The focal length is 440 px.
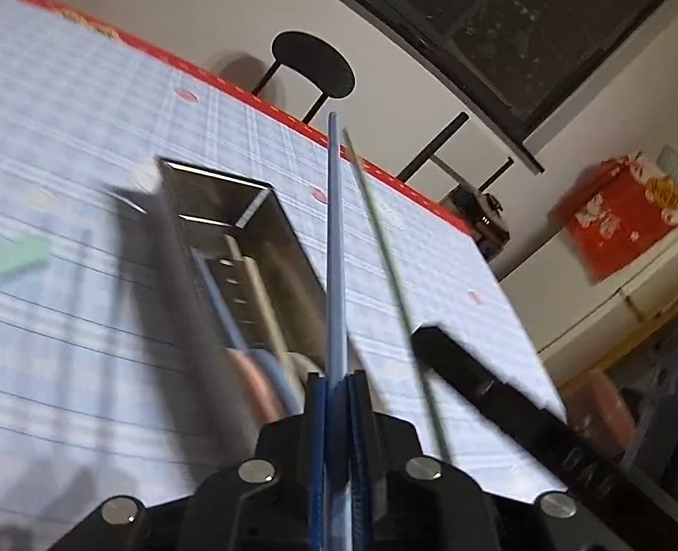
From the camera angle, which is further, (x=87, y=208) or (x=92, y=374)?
(x=87, y=208)

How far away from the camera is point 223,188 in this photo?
11.49 inches

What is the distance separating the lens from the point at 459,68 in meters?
1.454

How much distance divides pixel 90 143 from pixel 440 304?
39.5cm

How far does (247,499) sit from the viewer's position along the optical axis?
70 millimetres

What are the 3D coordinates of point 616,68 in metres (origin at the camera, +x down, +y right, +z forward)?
(-0.907, 1.217, 1.459)

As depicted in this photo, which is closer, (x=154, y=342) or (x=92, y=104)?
(x=154, y=342)

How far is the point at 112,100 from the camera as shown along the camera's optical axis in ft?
1.065

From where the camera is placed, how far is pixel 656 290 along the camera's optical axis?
155.4 centimetres

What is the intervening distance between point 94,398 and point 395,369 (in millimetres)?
239

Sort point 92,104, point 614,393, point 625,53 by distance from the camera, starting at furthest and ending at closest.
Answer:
point 625,53, point 614,393, point 92,104

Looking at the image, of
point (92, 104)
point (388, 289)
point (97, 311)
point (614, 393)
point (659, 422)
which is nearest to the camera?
point (659, 422)

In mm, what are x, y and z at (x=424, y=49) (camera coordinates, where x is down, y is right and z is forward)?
(-735, 279, 1266)

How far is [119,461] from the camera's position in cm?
16.0

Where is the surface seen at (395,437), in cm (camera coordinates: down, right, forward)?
(3.7, 1.3, 9.4)

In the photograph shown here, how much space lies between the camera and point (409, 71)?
1.315 m

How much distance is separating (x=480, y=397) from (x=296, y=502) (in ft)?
0.347

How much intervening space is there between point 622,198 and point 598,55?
658 millimetres

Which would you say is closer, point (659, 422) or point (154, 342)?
point (659, 422)

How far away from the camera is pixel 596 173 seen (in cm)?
178.6

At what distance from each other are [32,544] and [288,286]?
0.221m

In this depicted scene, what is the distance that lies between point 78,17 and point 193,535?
546 millimetres

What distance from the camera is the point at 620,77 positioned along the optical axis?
4.747 feet
